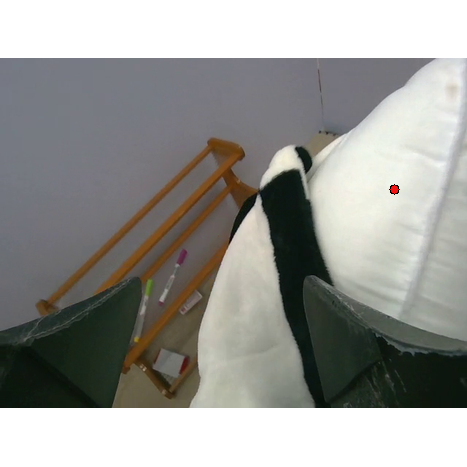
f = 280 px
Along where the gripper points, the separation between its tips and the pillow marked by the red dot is 0.052 m.
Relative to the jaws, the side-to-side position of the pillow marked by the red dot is 0.103 m to the right.
